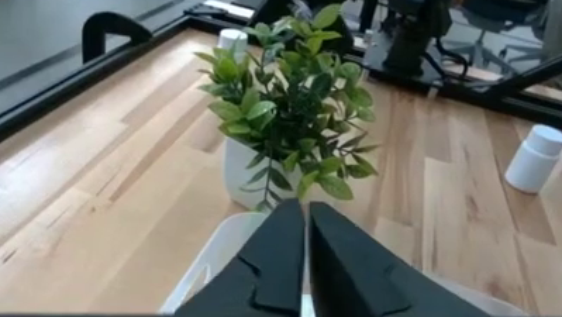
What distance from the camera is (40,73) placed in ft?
7.599

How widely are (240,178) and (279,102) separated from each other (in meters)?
0.073

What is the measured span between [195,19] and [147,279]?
0.540m

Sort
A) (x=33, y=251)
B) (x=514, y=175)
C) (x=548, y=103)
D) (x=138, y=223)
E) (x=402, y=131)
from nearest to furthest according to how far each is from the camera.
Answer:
(x=33, y=251)
(x=138, y=223)
(x=514, y=175)
(x=402, y=131)
(x=548, y=103)

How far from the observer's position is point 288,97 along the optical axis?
375mm

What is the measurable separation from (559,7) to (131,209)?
149.5 cm

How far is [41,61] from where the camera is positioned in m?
2.432

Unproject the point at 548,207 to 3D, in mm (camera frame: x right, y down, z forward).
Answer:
(295, 54, 510)

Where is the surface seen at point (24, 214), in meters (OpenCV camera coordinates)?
(-0.209, 0.046, 0.364)

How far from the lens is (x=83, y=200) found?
39.0cm

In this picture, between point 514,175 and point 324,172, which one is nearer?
point 324,172

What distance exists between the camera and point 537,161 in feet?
1.654

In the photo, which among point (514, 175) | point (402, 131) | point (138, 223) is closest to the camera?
point (138, 223)

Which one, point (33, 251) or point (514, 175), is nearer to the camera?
point (33, 251)

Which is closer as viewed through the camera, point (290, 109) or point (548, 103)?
point (290, 109)

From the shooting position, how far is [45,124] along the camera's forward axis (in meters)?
0.472

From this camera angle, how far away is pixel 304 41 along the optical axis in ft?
1.263

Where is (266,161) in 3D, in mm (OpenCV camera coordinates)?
(-12, 2, 366)

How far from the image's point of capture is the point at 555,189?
1.786 ft

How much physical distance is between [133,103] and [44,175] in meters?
0.155

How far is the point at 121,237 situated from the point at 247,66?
0.559 feet

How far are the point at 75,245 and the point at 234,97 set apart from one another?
168 mm

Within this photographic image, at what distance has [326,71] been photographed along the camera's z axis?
37.3 centimetres
